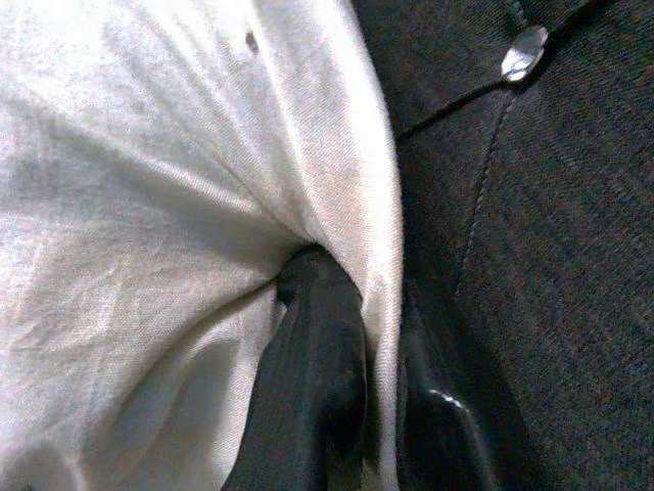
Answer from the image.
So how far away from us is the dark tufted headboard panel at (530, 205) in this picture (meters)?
Around 0.08m.

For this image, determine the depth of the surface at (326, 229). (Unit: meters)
That's 0.08m.

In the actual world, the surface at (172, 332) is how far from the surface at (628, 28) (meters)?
Roughly 0.10m in a straight line.

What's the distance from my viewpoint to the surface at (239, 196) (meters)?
Somewhere near 0.08m.

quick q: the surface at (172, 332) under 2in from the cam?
No.

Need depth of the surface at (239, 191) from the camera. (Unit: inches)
The surface at (239, 191) sits about 3in away.

